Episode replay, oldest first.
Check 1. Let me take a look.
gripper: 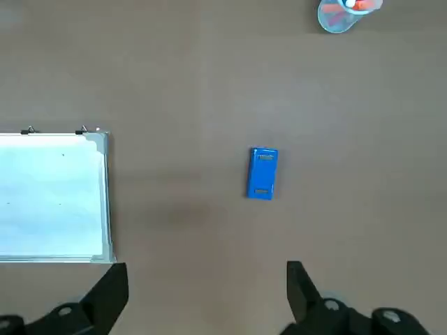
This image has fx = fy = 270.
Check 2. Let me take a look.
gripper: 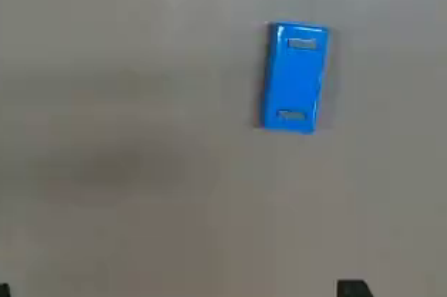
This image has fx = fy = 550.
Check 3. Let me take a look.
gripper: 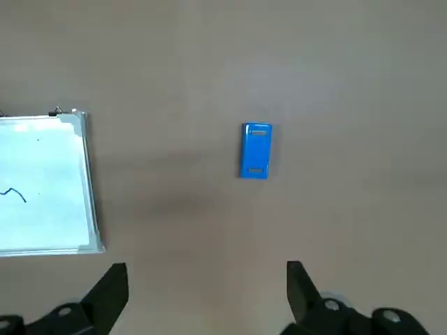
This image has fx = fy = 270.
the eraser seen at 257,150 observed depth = 0.52m
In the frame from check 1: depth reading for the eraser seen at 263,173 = 0.57m
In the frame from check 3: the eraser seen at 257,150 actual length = 0.11m
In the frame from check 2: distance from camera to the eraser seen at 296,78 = 0.55m
